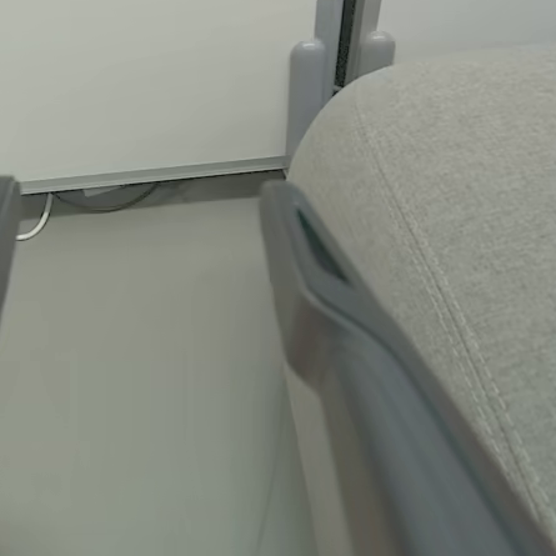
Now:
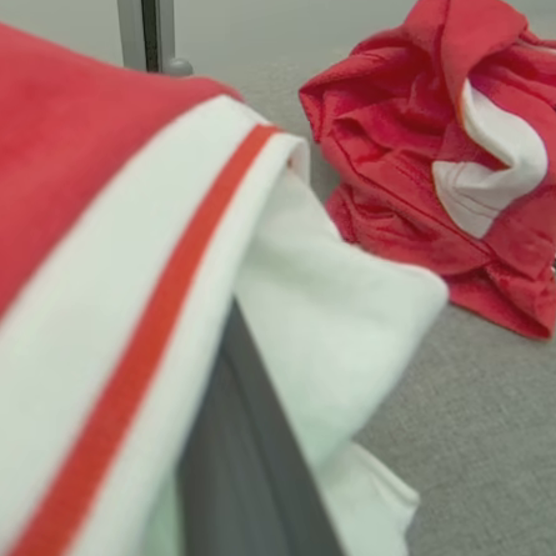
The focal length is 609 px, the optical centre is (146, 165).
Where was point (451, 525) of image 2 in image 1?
out of view
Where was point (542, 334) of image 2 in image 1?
out of view
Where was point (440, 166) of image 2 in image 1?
out of view
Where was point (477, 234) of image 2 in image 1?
out of view
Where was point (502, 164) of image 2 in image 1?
out of view
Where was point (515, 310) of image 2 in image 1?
out of view
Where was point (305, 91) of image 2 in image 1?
out of view
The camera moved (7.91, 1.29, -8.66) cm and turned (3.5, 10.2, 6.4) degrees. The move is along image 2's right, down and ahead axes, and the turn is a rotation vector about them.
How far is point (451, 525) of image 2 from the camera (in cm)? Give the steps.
Match in image 1: out of view, so can't triangulate
Depth by eye: about 20.8 cm
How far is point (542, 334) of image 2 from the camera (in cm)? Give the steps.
Match in image 1: out of view, so can't triangulate
Depth by eye: about 25.5 cm
